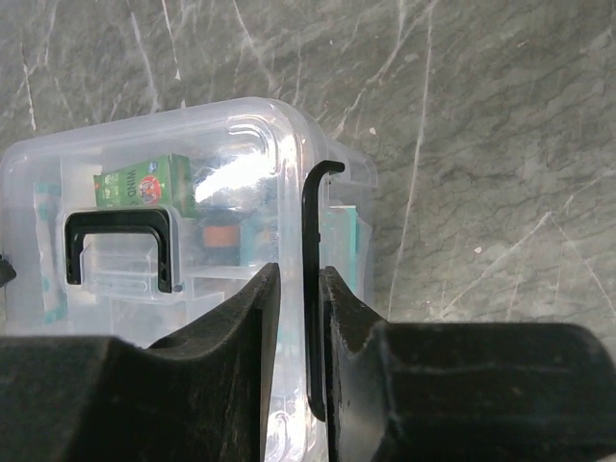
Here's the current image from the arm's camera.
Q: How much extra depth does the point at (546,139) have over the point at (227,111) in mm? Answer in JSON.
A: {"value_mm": 61}
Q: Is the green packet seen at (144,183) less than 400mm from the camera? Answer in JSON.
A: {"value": true}
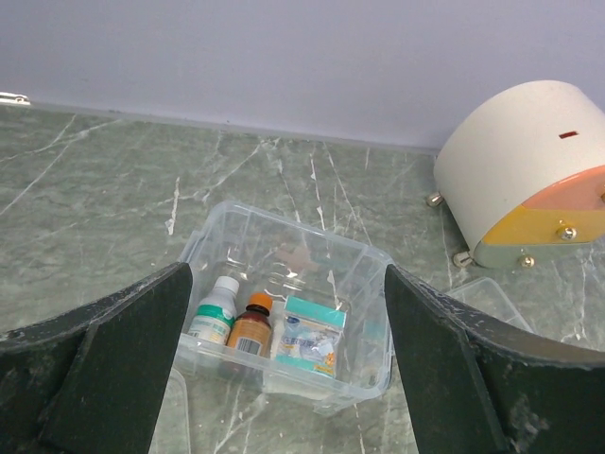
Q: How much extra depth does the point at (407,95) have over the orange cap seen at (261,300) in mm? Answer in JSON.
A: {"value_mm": 210}
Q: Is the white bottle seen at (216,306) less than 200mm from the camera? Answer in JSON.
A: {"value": false}
